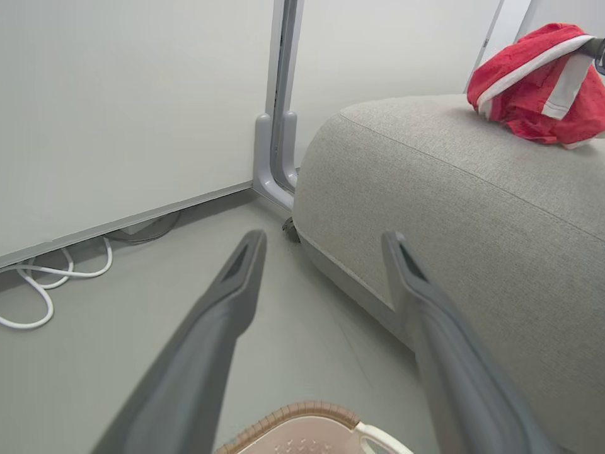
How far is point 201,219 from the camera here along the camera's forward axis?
0.75 metres

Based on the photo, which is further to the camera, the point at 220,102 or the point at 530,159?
the point at 220,102

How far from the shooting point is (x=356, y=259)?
1.519ft

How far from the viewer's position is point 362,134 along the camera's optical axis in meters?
0.42

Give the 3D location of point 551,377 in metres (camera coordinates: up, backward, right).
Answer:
(-0.157, -0.290, 0.256)

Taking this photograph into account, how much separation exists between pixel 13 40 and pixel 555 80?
645mm

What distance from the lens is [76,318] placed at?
514 mm

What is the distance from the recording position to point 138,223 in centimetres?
67.7

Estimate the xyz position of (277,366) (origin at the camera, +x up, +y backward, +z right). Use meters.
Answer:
(-0.214, -0.484, -0.037)

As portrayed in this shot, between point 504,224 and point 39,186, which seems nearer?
point 504,224

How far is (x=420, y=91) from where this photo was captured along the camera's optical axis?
1085 millimetres

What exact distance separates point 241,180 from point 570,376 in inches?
26.60

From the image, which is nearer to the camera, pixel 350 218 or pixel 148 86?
pixel 350 218

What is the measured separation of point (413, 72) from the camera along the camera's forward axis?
0.99 meters

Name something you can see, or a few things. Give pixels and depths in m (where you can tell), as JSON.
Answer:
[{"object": "grey upright post", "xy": [278, 127], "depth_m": 0.740}, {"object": "white cable", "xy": [38, 283]}, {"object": "seat", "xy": [498, 240], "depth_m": 0.300}]

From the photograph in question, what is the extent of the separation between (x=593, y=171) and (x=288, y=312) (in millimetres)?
490

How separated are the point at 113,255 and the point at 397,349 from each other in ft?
1.84

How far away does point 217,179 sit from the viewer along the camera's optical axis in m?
0.70
